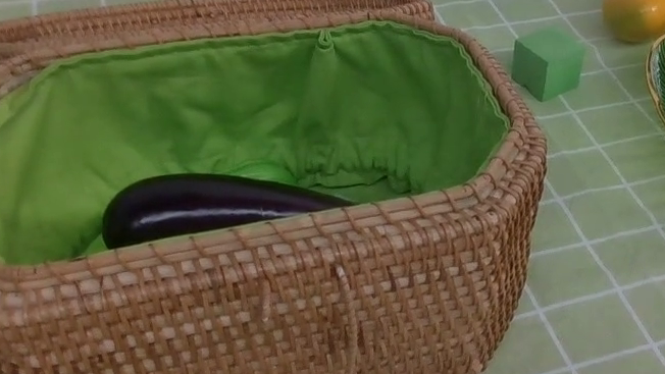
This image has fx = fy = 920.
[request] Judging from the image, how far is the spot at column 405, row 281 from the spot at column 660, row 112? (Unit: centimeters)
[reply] 26.8
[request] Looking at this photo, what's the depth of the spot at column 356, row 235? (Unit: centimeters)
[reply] 36.5
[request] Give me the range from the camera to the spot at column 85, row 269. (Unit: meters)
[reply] 0.350
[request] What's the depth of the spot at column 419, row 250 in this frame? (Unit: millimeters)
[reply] 369
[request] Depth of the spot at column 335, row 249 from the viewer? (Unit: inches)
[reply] 14.1
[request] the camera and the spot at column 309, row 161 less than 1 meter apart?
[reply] Yes.
